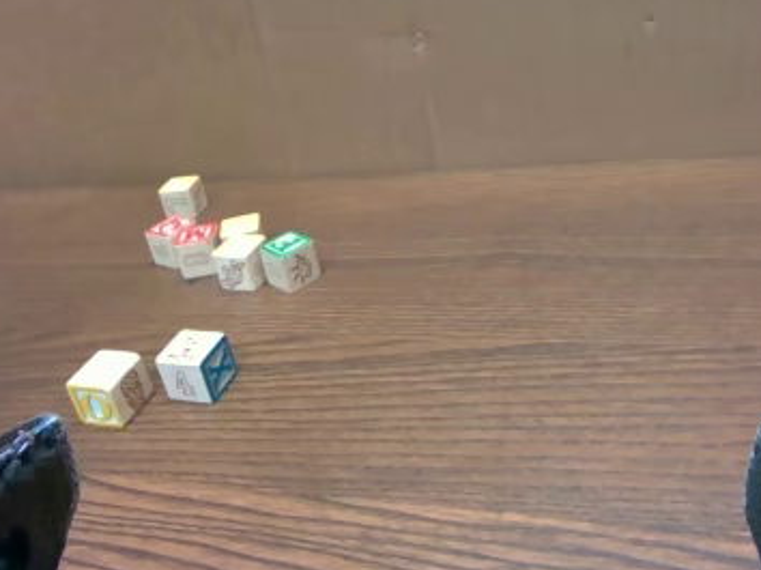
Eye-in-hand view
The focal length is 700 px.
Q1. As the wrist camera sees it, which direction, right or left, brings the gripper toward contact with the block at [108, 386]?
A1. left

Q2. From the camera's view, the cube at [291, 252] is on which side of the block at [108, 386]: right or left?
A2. right

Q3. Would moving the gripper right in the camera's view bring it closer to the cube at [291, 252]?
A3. no

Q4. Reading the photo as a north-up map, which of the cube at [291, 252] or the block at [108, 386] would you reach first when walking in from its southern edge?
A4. the block

